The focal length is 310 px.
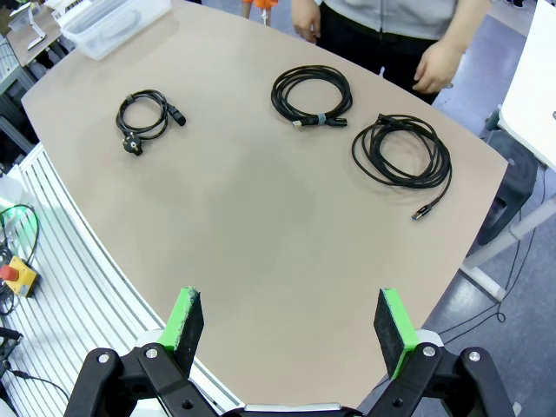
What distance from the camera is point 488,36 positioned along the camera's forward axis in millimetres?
1936

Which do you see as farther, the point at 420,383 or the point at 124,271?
the point at 124,271

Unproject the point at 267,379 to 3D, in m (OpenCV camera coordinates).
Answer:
(-0.015, 0.218, 0.384)

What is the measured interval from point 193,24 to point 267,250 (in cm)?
67.0

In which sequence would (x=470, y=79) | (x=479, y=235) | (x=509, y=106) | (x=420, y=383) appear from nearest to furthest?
1. (x=420, y=383)
2. (x=509, y=106)
3. (x=479, y=235)
4. (x=470, y=79)

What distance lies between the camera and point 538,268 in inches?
46.98

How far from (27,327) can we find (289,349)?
0.689 m

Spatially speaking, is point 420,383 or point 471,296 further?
point 471,296

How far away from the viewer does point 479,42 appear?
74.97 inches

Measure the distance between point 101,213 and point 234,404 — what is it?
42.7 cm

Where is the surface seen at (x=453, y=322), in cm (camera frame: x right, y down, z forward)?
(75.8, 45.9, 116.8)

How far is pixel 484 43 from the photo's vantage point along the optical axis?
6.210 ft

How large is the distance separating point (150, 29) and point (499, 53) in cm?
255.6

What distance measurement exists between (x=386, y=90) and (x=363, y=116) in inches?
3.59

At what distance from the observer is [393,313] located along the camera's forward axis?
0.124 m

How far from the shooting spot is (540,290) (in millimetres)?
1147

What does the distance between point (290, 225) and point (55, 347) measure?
24.58 inches

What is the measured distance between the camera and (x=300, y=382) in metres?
0.379

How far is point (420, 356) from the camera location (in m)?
0.096

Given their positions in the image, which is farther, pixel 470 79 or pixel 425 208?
pixel 470 79

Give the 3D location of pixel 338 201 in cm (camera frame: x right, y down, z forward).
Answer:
(9.2, -2.5, 47.9)

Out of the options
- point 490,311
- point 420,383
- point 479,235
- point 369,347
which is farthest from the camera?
point 479,235

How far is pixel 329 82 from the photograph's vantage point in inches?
22.86
